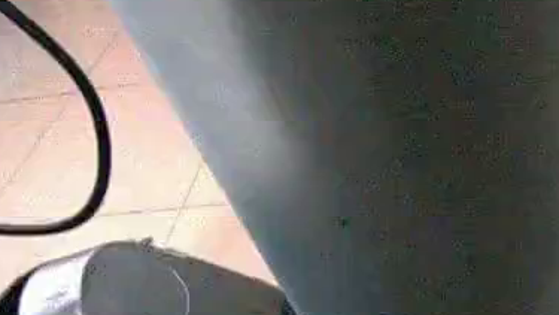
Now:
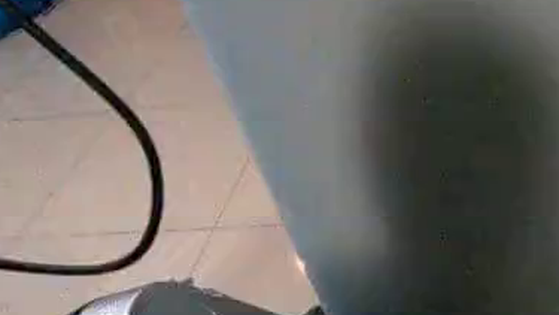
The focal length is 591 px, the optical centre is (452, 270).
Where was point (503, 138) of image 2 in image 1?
on the gripper
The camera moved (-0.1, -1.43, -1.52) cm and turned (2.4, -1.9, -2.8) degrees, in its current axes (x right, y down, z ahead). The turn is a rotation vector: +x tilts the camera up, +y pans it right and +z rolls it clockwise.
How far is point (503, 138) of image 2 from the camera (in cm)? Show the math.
Match in image 1: it moves with the camera, so can't triangulate
Estimated depth ≈ 5.4 cm
